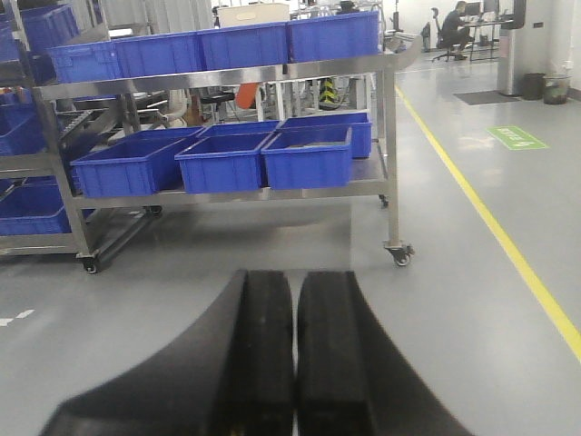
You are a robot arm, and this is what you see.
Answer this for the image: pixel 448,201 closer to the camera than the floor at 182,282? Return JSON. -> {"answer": false}
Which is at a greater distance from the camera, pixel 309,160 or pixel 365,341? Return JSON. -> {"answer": "pixel 309,160"}
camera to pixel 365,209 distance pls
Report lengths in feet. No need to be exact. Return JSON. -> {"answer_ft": 8}
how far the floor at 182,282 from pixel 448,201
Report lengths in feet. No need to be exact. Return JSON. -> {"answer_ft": 5}
